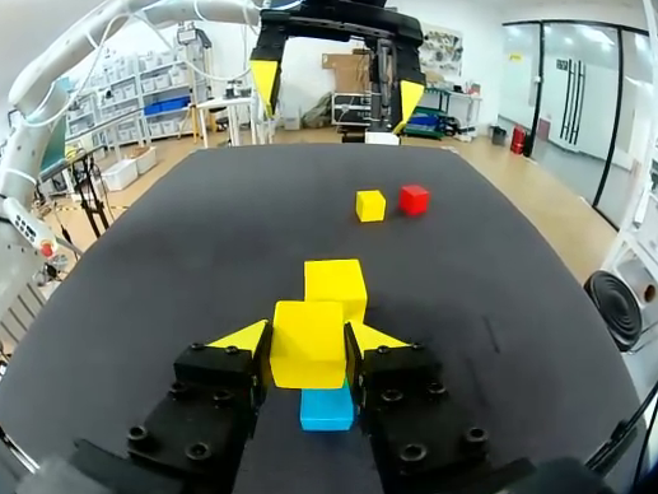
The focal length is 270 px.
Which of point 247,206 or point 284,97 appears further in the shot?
point 284,97

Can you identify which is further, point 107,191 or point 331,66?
point 331,66

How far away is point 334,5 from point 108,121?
3.209m

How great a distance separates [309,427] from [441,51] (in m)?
4.917

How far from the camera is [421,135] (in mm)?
3667

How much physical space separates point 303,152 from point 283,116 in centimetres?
375.2

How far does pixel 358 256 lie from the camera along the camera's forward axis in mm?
291

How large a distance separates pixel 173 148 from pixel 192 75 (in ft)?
3.951

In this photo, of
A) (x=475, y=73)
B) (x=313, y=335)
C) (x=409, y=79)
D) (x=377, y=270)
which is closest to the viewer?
(x=313, y=335)

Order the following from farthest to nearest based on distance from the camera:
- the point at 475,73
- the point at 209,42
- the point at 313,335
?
1. the point at 475,73
2. the point at 209,42
3. the point at 313,335

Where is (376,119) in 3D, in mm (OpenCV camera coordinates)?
(466, -1225, 2361)

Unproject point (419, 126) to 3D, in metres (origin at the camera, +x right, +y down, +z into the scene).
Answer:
(1.388, -1.791, 3.617)

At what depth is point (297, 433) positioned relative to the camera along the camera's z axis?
144 mm

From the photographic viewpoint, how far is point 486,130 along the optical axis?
158.37 inches

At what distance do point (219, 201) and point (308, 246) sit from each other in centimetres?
18.0

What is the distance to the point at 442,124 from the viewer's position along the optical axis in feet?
11.977

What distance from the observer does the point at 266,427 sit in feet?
0.479

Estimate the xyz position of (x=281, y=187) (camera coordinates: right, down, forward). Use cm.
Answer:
(-7.6, -9.5, 42.1)

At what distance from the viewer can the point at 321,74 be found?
3453 millimetres

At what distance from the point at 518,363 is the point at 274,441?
0.200 m

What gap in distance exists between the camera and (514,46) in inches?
109.52

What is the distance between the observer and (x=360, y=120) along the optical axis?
336.7cm
